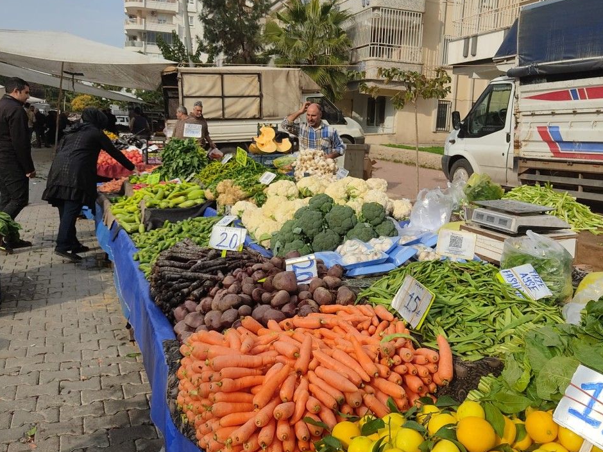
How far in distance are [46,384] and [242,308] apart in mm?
2077

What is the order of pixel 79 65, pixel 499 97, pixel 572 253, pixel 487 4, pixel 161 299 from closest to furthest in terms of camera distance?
pixel 161 299, pixel 572 253, pixel 499 97, pixel 79 65, pixel 487 4

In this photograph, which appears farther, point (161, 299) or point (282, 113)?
point (282, 113)

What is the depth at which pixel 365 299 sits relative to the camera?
3238 millimetres

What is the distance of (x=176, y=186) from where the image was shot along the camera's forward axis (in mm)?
6481

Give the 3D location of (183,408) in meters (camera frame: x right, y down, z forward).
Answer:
(-0.53, 0.83, 2.35)

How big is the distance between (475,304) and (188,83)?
12923mm

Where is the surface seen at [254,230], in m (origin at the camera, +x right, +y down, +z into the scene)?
(-0.44, 0.04, 4.87)

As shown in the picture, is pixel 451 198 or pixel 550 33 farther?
pixel 550 33

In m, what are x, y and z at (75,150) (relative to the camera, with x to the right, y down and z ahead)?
(-3.05, -1.02, 6.96)

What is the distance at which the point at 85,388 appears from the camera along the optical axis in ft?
13.1

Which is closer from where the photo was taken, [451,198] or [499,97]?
[451,198]

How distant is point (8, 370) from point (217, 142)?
34.5 ft

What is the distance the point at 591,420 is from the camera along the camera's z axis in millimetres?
1680

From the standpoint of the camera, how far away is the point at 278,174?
7.03 m

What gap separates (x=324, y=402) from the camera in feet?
7.00

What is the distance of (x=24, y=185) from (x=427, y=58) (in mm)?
23003

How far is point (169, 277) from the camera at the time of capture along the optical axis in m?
3.54

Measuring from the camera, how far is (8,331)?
501 cm

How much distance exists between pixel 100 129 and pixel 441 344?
20.1ft

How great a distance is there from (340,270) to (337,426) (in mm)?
1619

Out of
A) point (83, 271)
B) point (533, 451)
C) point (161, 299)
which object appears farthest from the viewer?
point (83, 271)

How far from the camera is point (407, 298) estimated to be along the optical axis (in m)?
2.76
